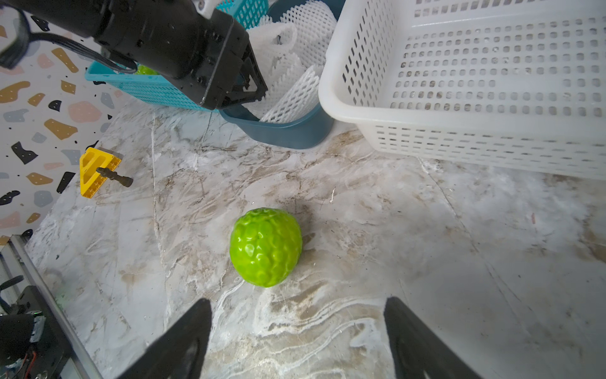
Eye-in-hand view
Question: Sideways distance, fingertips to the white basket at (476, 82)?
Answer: 19.7 centimeters to the right.

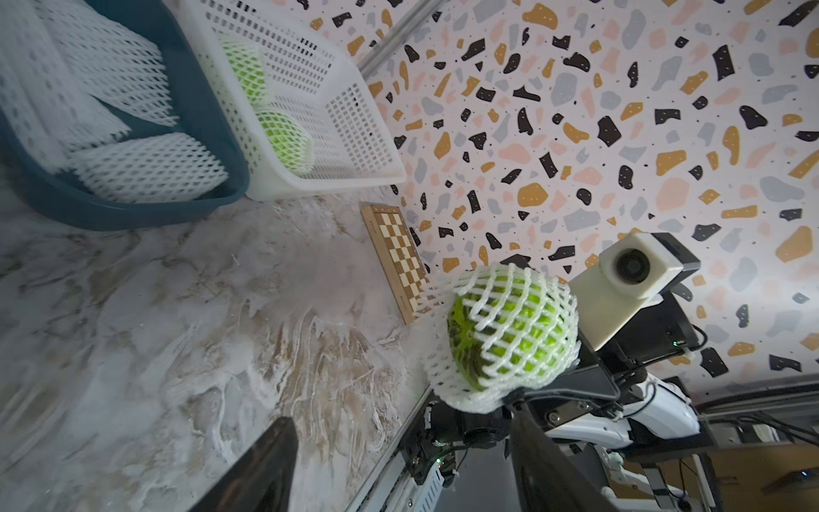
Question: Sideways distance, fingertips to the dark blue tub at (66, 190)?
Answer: 22.2 centimeters to the left.

